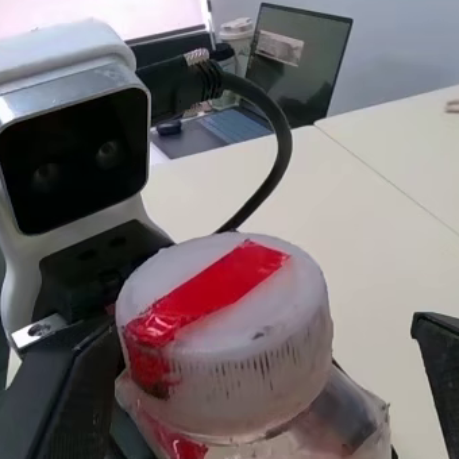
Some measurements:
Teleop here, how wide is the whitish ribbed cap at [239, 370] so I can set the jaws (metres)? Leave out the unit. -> 0.035
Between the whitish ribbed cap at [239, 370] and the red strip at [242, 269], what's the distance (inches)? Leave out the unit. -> 0.8
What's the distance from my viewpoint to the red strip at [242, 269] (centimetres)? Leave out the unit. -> 9.3
